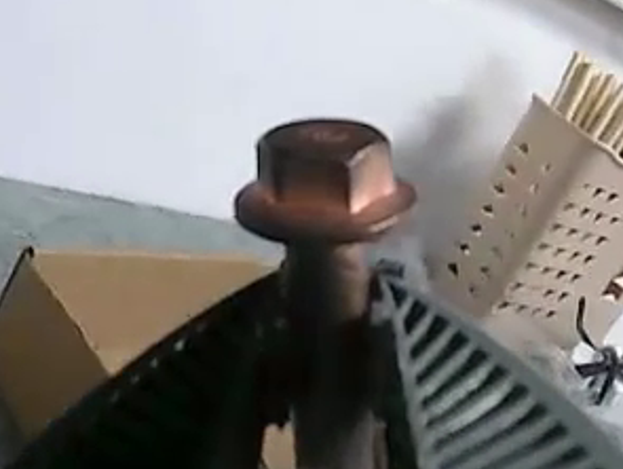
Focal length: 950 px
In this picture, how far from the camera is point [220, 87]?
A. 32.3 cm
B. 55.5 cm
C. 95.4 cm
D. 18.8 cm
B.
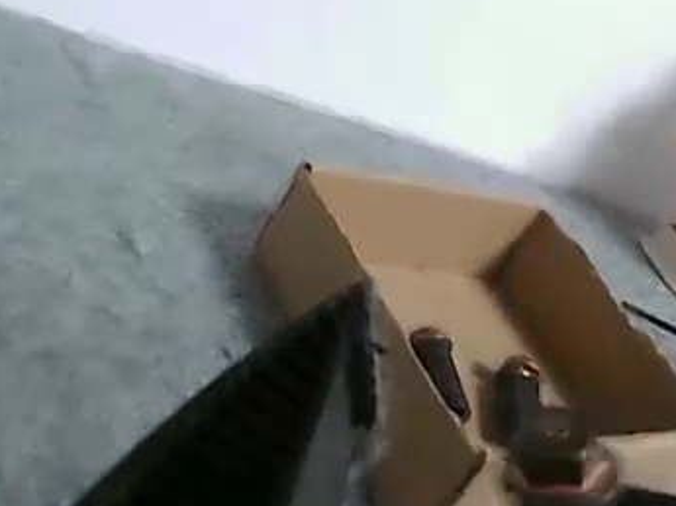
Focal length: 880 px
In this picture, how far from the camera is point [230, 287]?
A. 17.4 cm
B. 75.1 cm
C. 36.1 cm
C.
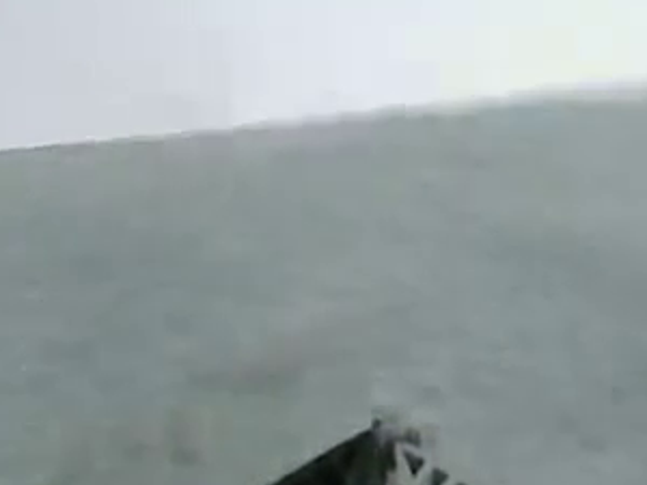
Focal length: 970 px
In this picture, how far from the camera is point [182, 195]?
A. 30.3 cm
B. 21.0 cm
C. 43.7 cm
C.
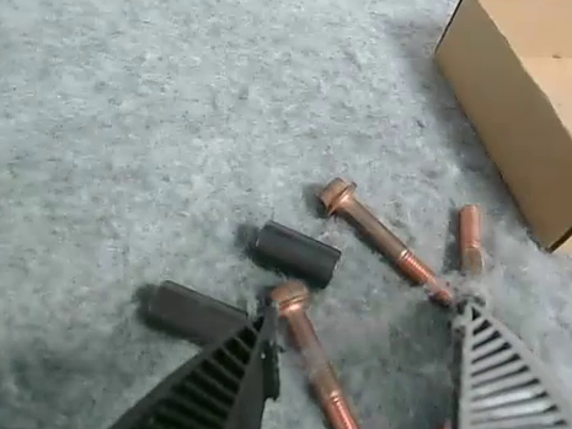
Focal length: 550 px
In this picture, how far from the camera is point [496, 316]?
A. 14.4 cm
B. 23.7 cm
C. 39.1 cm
B.
